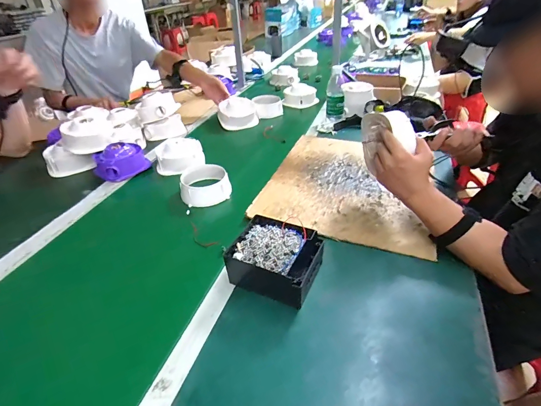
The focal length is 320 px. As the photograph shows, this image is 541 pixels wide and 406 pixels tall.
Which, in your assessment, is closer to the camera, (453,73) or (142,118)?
(142,118)

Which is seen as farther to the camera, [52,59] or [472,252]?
[52,59]

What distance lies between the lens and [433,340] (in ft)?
1.589

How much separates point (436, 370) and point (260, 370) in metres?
0.247

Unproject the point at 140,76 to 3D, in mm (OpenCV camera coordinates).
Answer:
(-599, -583, 1470)

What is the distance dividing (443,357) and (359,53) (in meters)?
2.043

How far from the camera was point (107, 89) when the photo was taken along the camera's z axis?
57.71 inches

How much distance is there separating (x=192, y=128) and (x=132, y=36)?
570 mm

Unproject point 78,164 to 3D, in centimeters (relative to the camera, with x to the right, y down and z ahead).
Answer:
(-54.3, -10.8, 90.3)

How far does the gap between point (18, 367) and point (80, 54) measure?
3.978 feet

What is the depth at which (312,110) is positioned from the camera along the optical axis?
1.399 metres

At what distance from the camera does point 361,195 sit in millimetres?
776

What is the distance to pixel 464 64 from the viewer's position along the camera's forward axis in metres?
2.372

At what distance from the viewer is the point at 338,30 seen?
1.326 meters

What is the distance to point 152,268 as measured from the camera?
804 mm

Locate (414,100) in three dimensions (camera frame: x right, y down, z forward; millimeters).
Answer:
(475, -337, 1051)

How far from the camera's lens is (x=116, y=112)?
113.8cm

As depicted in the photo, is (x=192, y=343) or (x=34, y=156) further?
(x=34, y=156)

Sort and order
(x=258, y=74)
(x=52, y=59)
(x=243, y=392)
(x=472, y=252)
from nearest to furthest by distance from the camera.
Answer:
(x=243, y=392) < (x=472, y=252) < (x=52, y=59) < (x=258, y=74)

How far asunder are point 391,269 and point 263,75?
1.430m

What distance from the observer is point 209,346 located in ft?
1.568

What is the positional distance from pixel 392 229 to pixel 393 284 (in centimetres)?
12.6

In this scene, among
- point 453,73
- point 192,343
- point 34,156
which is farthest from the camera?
point 453,73
